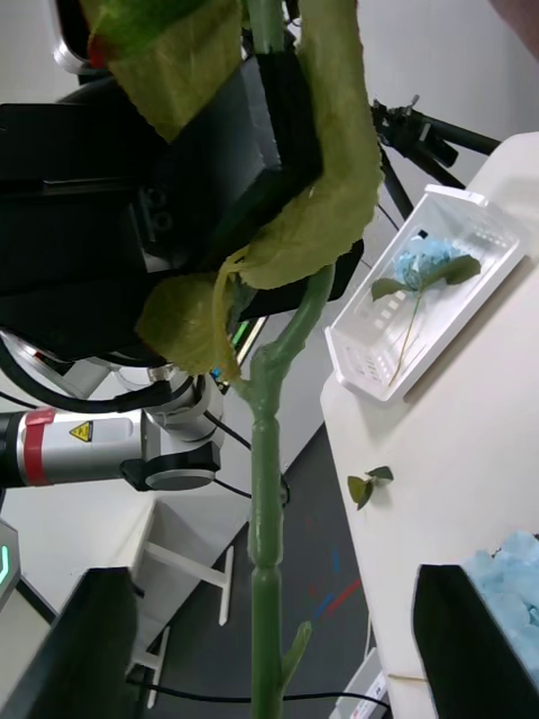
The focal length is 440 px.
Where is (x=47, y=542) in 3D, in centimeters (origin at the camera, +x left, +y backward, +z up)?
(155.1, -314.2, -130.1)

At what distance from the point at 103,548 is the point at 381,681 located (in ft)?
7.86

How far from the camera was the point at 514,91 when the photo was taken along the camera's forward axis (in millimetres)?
2221

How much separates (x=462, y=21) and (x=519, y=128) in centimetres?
60.4

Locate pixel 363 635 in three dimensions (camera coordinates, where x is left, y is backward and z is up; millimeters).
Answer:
(-372, -1634, -1026)

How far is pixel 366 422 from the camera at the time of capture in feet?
2.84

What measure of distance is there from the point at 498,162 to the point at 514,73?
1.81 m

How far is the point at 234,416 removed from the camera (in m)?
2.67

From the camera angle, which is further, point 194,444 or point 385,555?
point 385,555

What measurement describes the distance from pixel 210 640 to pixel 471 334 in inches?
111.28

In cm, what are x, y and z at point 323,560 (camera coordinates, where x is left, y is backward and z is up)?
(-28.8, -210.8, -95.5)

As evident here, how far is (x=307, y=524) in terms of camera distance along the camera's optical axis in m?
2.42

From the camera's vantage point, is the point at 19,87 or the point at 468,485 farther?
the point at 19,87

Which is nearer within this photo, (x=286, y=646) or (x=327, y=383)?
(x=327, y=383)

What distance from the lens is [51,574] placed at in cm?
325.1

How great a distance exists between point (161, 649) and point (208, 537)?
3.865ft

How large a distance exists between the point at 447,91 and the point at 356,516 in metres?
2.31

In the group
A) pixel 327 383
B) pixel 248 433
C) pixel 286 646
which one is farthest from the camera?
pixel 248 433

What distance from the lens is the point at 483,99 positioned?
2.23 m

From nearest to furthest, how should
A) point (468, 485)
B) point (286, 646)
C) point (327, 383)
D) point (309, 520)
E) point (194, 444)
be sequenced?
1. point (194, 444)
2. point (468, 485)
3. point (327, 383)
4. point (286, 646)
5. point (309, 520)

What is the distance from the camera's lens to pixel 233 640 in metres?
2.49

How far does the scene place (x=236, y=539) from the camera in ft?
10.27

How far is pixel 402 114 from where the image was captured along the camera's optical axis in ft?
3.47
